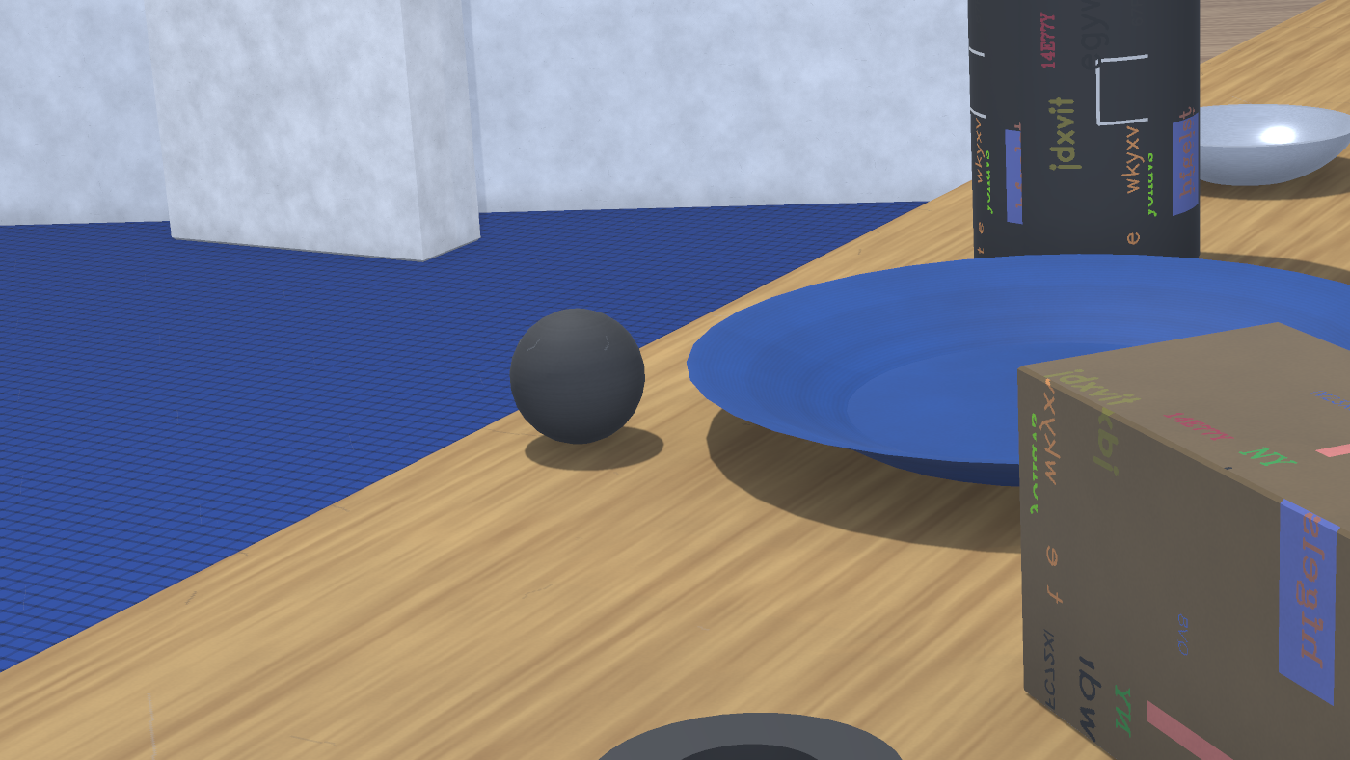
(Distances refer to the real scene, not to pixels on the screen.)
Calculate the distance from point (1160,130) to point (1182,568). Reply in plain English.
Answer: Taking depth into account, point (1160,130) and point (1182,568) are 39.8 cm apart.
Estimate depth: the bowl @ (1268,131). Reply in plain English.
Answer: The bowl @ (1268,131) is at a depth of 107.2 cm.
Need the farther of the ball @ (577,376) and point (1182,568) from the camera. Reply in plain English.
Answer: In terms of distance to the camera, between the ball @ (577,376) and point (1182,568) the larger belongs to the ball @ (577,376).
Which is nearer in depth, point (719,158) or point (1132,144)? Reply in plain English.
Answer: From the camera's viewpoint, the closer of point (719,158) and point (1132,144) is point (1132,144).
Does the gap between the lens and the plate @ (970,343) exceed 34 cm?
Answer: yep
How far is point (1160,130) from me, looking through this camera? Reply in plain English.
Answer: Measured from the camera, point (1160,130) is 86.3 cm away.
